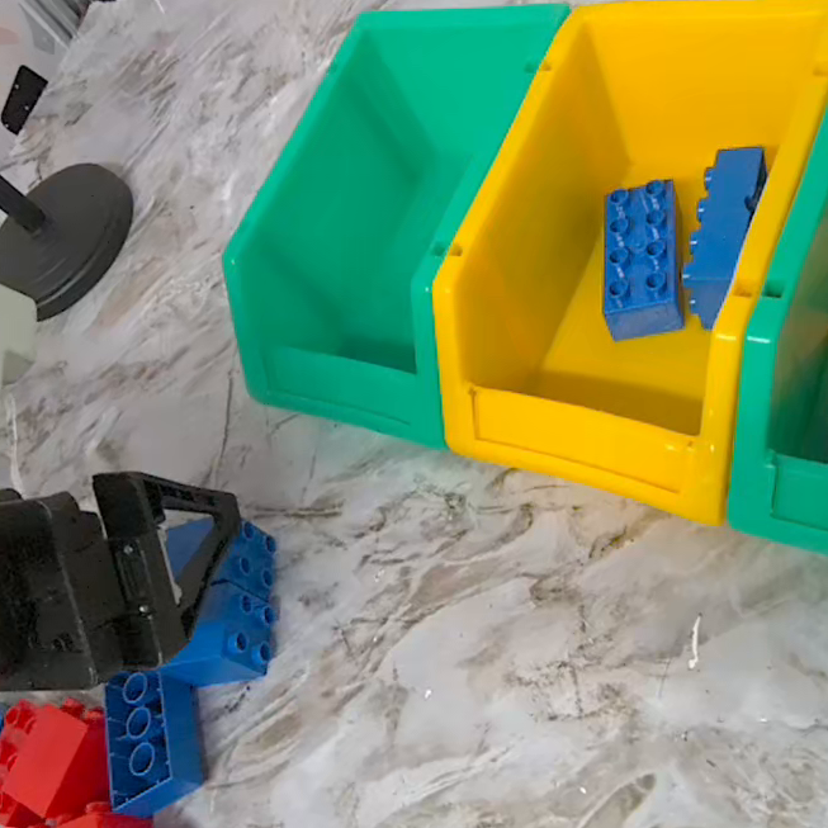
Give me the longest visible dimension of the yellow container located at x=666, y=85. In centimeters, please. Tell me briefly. It's 18.3 centimeters long.
